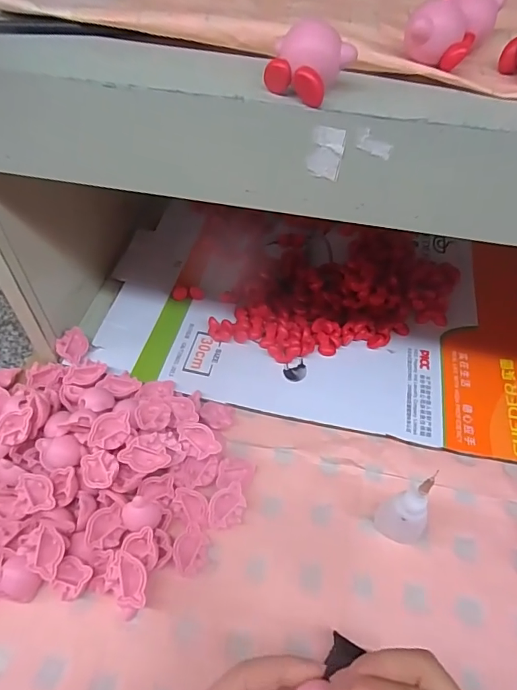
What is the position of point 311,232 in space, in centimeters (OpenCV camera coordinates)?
(6.3, -13.4, 55.2)

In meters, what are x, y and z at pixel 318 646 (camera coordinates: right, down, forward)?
(0.042, 0.211, 0.323)

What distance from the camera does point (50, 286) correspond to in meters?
0.41

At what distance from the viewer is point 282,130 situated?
22.6 centimetres

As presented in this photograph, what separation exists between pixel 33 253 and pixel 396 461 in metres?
0.35

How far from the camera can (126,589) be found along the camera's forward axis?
1.038 ft

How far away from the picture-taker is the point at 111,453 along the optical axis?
14.34 inches

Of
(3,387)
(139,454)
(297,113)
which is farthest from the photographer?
(3,387)

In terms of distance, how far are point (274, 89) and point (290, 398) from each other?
10.56 inches

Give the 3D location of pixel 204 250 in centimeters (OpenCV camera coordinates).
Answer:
(-6.2, -11.0, 53.9)

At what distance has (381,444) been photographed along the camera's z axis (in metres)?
0.41

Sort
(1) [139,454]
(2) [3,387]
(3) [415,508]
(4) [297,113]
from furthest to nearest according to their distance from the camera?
(2) [3,387] > (1) [139,454] > (3) [415,508] > (4) [297,113]

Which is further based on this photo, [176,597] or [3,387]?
[3,387]

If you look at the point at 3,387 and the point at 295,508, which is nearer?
the point at 295,508

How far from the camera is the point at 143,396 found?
1.312 ft

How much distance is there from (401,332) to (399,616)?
25.5 centimetres

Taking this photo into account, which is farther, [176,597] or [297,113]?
[176,597]

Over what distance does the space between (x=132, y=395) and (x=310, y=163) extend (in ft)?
0.84

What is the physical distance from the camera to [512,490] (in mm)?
390

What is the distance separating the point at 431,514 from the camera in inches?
14.85

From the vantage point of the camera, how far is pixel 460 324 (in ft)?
1.60

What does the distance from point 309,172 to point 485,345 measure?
319mm

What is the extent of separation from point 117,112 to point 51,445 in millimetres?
256
